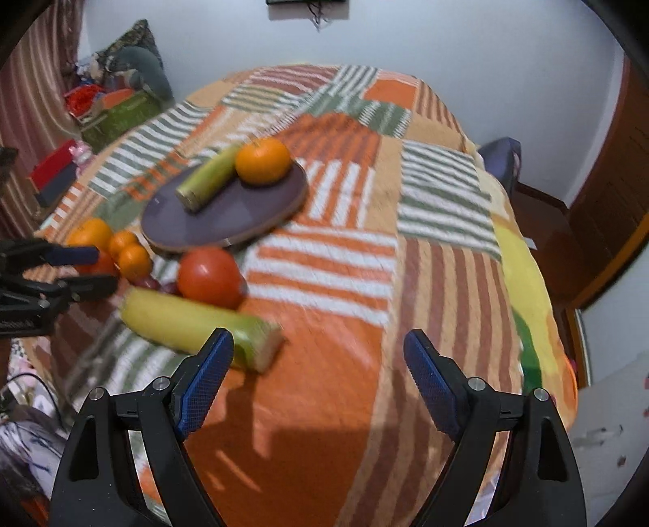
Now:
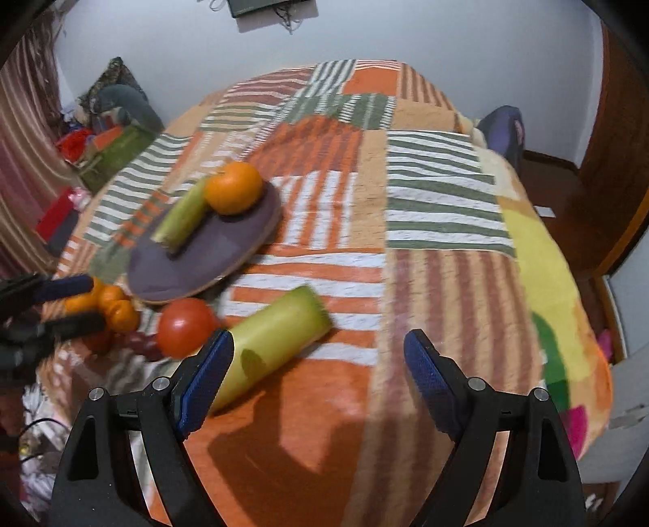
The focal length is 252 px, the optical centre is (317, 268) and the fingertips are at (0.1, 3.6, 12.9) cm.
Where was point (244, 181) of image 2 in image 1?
[276, 154]
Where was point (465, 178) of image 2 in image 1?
[466, 192]
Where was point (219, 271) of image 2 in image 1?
[244, 231]
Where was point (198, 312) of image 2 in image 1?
[224, 263]
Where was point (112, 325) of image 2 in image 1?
[122, 269]
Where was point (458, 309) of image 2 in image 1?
[456, 290]
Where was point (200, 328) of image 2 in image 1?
[225, 277]
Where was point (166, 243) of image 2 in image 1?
[191, 198]
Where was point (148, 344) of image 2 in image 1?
[162, 289]
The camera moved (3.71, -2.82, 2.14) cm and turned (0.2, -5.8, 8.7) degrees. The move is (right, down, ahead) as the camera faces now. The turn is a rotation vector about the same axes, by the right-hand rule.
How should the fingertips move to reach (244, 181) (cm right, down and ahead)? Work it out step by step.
In image 1: (276, 154)
Lens distortion: small
Without the rotation = (276, 154) rotated by (-0.2, 5.8, -8.7) degrees = (285, 162)
Parallax in x = 285 - 244 = 41 px
Pixels from centre = 285 - 317 = -32 px
Depth = (focal length * move right - pixels from centre * move ahead) / parallax = (252 * 3.71 - (-32) * 2.14) / 41 = (934.92 - (-68.48)) / 41 = 1003.4 / 41 = 24.5 cm
Right of the camera: about -7.6 cm
Down from the camera: about -9.2 cm
From the fingertips = (right, down, depth) - fingertips = (-7.6, -9.2, 24.5) - (0.1, 3.6, 12.9) = (-7.7, -12.8, 11.6) cm
Between the fingers? no
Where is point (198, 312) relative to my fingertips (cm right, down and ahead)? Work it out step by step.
In image 1: (224, 263)
Lens distortion: too large to triangulate
Depth by eye: about 15.5 cm
Right of the camera: about -8.0 cm
Down from the camera: about 3.0 cm
From the fingertips = (right, down, depth) - fingertips = (-8.0, 3.0, 15.5) - (0.1, 3.6, 12.9) = (-8.1, -0.6, 2.6) cm
Between the fingers? no
